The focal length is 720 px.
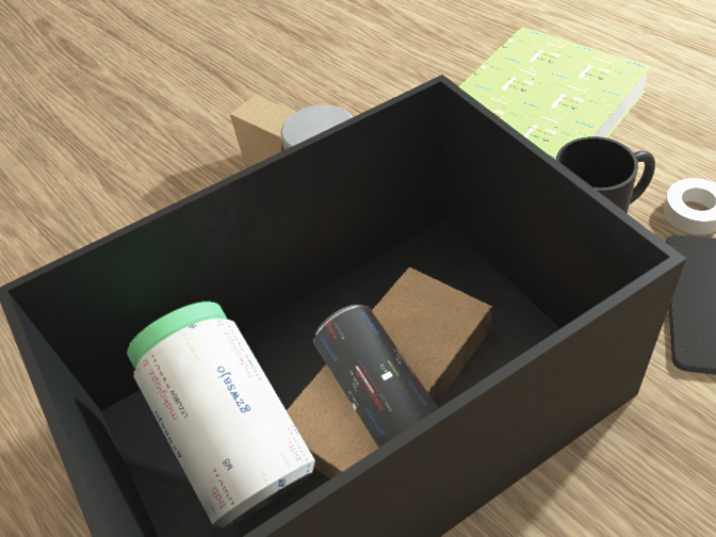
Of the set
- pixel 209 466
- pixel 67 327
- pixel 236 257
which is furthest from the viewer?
pixel 236 257

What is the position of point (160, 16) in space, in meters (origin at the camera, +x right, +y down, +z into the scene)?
(-0.285, -0.364, 1.054)

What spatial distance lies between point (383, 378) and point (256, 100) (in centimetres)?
38.2

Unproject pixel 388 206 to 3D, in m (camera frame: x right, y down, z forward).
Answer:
(0.028, -0.057, 0.665)

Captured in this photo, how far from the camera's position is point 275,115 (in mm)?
756

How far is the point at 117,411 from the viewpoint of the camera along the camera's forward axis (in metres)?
0.625

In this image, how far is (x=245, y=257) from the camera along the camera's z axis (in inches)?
23.85

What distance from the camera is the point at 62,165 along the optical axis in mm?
856

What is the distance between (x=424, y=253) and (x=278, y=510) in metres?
0.279

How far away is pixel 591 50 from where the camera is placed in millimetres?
833

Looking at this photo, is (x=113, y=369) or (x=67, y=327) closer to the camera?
(x=67, y=327)

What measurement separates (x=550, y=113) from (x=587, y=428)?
1.175 ft

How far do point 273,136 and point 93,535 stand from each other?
0.454 meters

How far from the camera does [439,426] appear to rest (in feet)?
1.324

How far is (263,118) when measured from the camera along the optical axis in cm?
75.5

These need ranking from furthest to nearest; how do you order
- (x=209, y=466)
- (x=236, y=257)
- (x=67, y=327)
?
(x=236, y=257), (x=67, y=327), (x=209, y=466)

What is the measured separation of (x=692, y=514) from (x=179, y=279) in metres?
0.425

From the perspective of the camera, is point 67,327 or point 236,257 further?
point 236,257

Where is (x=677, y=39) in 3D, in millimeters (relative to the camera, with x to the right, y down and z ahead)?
(397, -285, 885)

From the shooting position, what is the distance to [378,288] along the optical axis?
680 millimetres

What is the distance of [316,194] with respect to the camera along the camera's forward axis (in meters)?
0.605

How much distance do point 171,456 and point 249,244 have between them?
7.22 inches
